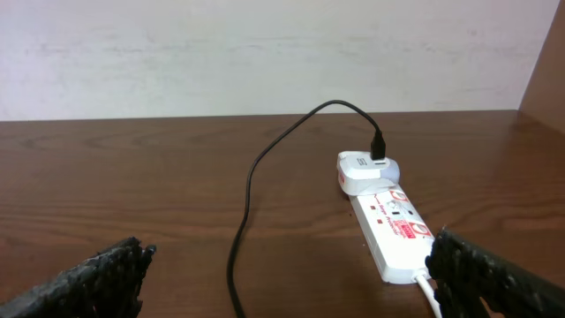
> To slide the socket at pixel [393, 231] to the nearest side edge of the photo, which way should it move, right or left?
right
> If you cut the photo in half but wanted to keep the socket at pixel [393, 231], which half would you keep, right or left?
right
